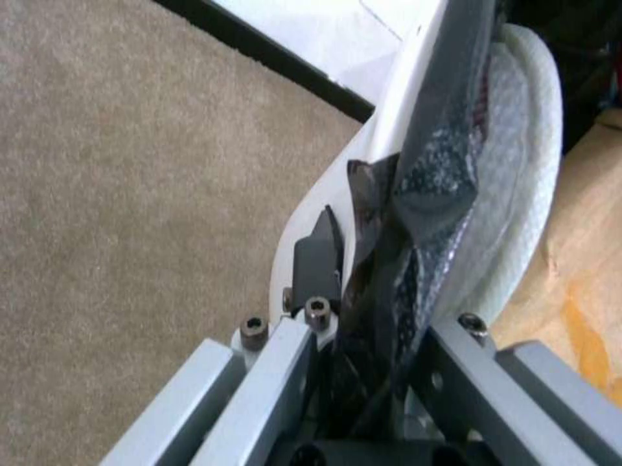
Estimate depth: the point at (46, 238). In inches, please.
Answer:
14.7in
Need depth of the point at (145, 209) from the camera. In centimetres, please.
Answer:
45.3cm
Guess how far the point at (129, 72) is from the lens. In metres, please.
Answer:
0.491m
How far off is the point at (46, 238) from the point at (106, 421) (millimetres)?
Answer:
178mm
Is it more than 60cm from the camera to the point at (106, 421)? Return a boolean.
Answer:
false
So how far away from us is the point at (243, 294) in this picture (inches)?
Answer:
20.2in
